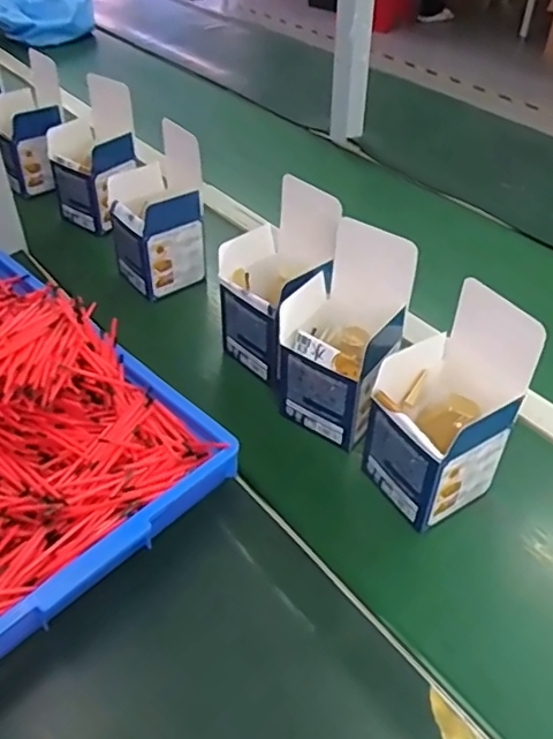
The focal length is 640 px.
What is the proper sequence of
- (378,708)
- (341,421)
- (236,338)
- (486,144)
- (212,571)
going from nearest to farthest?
(378,708), (212,571), (341,421), (236,338), (486,144)

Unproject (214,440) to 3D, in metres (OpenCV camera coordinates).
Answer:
(-0.052, 0.060, 0.548)

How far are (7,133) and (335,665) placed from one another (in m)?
0.807

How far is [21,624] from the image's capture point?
0.435 meters

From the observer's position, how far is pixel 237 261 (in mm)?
643

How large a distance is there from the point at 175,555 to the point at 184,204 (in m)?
0.385

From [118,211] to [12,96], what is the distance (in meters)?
0.338

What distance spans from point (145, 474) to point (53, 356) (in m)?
0.132

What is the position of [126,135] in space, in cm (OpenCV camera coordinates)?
(-20.1, -31.2, 83.5)

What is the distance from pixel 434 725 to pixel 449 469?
6.62 inches

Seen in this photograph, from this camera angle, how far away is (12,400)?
53.5 centimetres

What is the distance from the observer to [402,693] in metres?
0.447

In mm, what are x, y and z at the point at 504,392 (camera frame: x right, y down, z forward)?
(173, 17, 485)

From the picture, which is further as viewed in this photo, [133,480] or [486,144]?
[486,144]

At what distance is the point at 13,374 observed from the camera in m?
0.542

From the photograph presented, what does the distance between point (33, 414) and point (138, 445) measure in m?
0.090

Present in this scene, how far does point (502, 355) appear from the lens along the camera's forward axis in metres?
0.485

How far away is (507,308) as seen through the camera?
1.571 ft

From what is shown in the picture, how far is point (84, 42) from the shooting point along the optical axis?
5.303ft

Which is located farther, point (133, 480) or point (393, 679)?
point (133, 480)

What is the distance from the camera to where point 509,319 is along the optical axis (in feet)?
1.567

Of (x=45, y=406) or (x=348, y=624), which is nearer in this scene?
(x=348, y=624)

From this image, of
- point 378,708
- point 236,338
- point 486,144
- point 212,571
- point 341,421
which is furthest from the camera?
point 486,144
